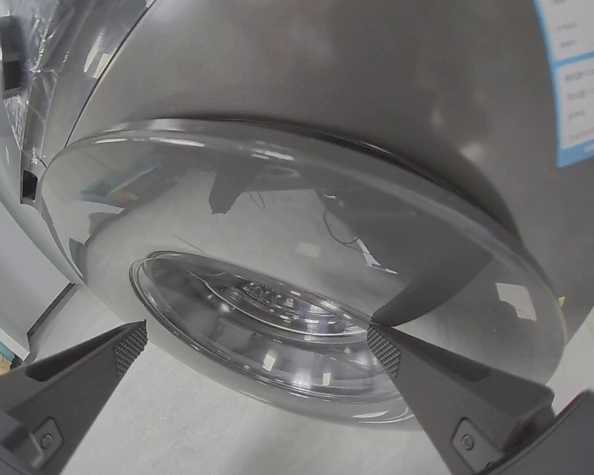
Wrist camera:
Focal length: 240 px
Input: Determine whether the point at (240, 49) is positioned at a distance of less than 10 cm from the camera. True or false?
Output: True
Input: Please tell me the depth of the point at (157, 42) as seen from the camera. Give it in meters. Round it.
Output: It's about 0.06 m away.
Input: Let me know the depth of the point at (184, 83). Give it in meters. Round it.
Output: Depth: 0.07 m.
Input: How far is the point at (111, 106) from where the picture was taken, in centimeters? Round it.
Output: Somewhere near 8 cm.
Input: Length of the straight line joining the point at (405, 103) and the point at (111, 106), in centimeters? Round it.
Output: Approximately 12 cm.
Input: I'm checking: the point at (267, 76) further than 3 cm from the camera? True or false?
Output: True
